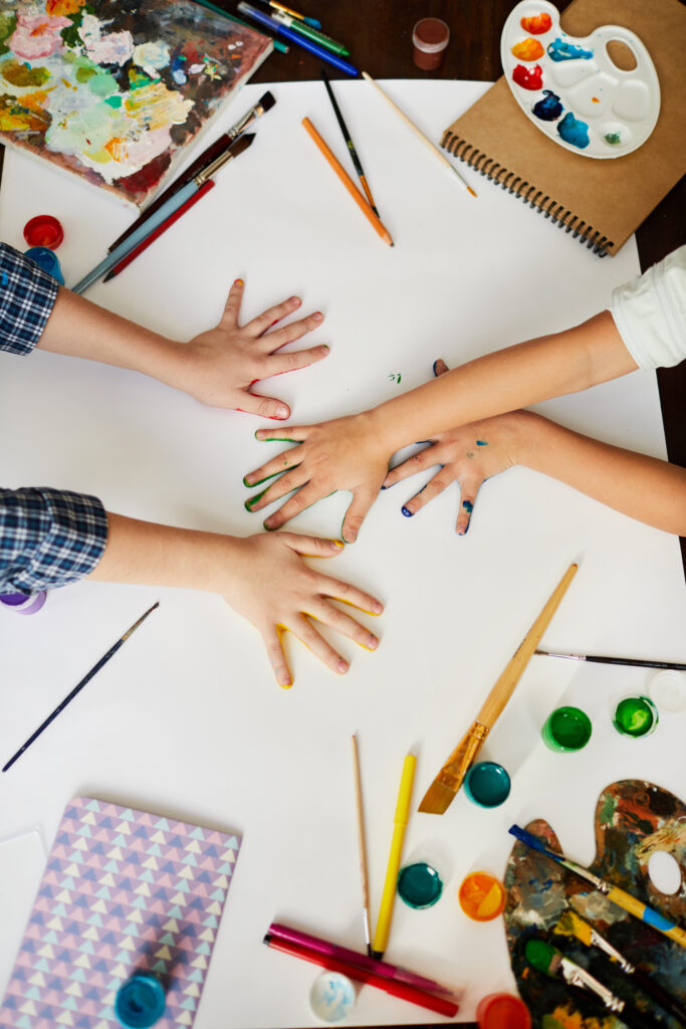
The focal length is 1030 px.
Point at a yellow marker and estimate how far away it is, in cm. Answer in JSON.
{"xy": [394, 857], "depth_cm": 79.9}
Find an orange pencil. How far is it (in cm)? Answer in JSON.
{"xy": [348, 183], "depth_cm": 99.1}
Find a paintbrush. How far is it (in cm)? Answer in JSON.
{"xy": [491, 708], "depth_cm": 83.5}
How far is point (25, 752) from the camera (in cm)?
81.4
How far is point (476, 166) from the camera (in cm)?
100.4
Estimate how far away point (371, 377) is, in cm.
94.3
